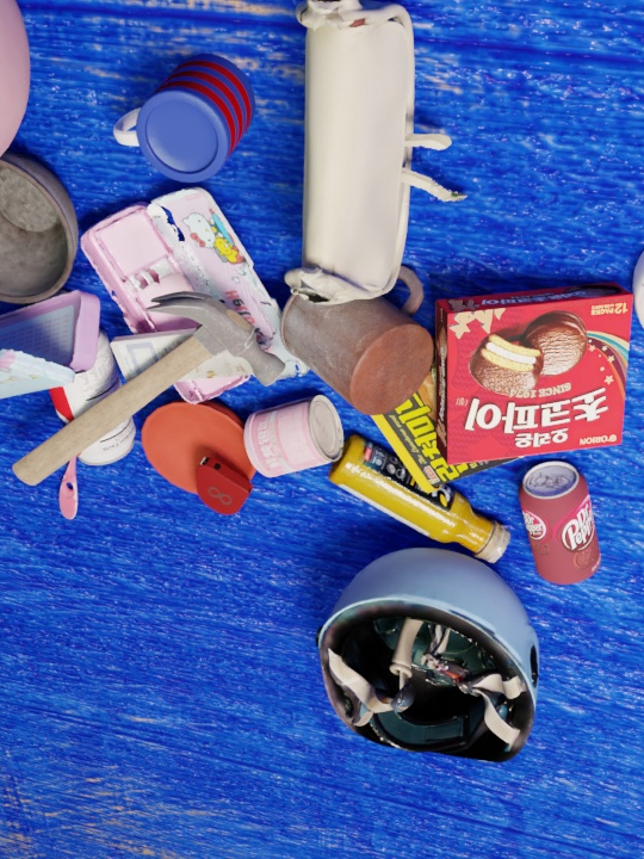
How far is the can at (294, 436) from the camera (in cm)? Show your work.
Edges: (245, 449), (341, 423)
Physical size across the line of sight ≈ 9.6 cm
Apparent size = √((341 - 245)² + (449 - 423)²) = 99 px
Focal length ≈ 1090 px
Depth = focal length · physical size / apparent size = 1090 · 9.6 / 99 = 105.7 cm
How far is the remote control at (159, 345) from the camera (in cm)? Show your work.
Edges: (116, 362), (248, 363)
Physical size across the line of sight ≈ 12.0 cm
Apparent size = √((248 - 116)² + (363 - 362)²) = 132 px
Depth = focal length · physical size / apparent size = 1090 · 12.0 / 132 = 99.1 cm
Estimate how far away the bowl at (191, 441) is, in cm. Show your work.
Edges: (142, 447), (245, 447)
Physical size across the line of sight ≈ 10.4 cm
Apparent size = 245 - 142 = 103 px
Depth = focal length · physical size / apparent size = 1090 · 10.4 / 103 = 110.1 cm
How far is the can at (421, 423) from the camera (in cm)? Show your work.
Edges: (433, 366), (508, 461)
Physical size across the line of sight ≈ 10.9 cm
Apparent size = √((508 - 433)² + (461 - 366)²) = 121 px
Depth = focal length · physical size / apparent size = 1090 · 10.9 / 121 = 98.2 cm
